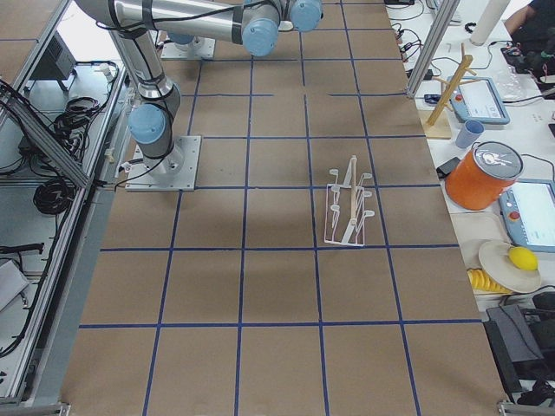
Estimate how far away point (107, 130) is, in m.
2.217
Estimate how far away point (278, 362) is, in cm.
89.3
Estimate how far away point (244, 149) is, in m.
1.268
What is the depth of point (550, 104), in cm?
149.0
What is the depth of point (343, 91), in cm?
143.5
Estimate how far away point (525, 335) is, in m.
0.904
